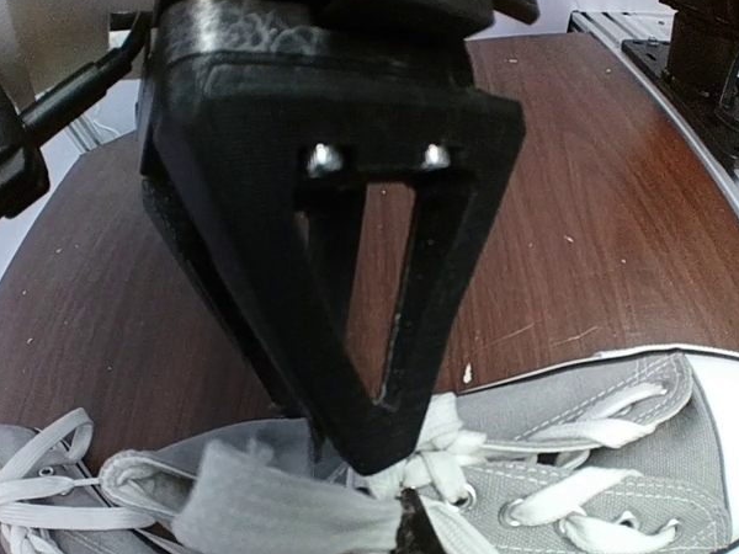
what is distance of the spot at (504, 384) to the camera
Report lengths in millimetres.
152 mm from the camera.
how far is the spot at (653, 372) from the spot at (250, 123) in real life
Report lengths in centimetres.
Best guess: 14.4 cm.
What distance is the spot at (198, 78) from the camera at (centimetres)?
Around 4.2 cm.
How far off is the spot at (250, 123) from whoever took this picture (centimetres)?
Looks like 4.6 cm.
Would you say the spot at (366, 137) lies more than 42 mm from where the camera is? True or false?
true
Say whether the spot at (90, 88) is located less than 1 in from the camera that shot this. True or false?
false
